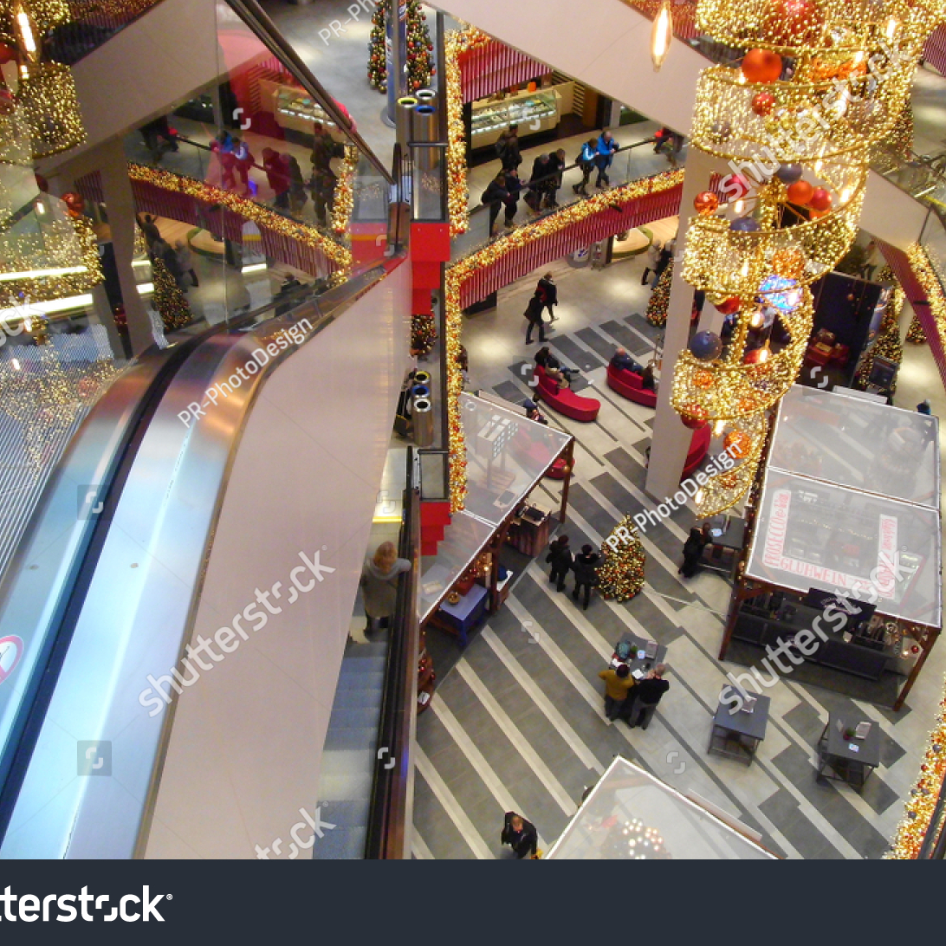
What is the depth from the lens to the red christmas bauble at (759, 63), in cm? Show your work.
Opposite edges: (741, 65), (782, 65)
Physical span across the line of sight: about 26.1 cm
Span in pixels = 782 - 741 = 41 px
Focal length: about 940 px
Depth = focal length * physical span / span in pixels = 940 * 26.1 / 41 = 598.4 cm
